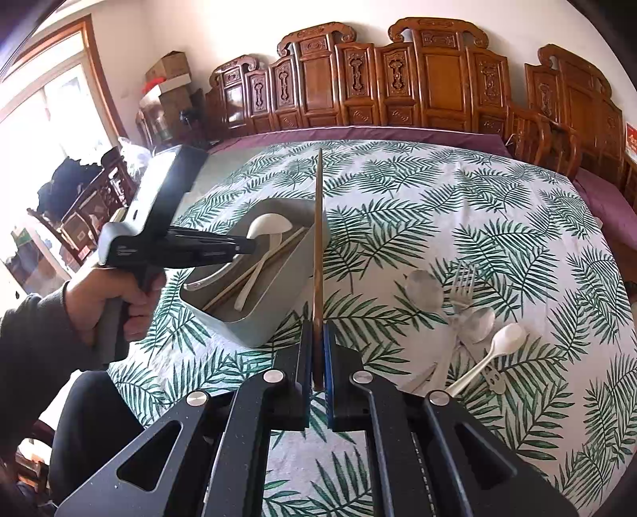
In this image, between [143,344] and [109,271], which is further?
[143,344]

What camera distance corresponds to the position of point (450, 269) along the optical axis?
0.271 metres

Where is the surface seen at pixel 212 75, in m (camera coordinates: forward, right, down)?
(1.363, -0.835, -1.535)

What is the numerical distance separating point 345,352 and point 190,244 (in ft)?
0.504

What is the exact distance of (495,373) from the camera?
17.1 centimetres

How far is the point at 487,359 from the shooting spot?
17.4cm

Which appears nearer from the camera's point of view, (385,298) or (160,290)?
(160,290)

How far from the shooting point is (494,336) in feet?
0.620

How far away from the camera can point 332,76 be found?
1063 mm

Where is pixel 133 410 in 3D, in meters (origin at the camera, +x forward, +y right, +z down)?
(0.209, -0.237, 0.183)

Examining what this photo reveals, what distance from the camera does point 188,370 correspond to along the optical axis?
244mm

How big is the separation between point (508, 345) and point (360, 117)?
4.331 ft

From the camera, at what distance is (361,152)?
57.0cm

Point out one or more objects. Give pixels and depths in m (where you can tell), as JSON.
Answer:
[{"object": "small white spoon", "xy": [505, 340], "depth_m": 0.175}, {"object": "table", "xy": [397, 191], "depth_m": 0.410}, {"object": "fork", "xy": [464, 284], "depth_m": 0.251}, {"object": "long brown chopstick", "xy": [318, 238]}]

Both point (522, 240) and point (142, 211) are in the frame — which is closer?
point (142, 211)

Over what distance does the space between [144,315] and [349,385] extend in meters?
0.206

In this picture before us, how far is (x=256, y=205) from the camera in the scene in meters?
0.363
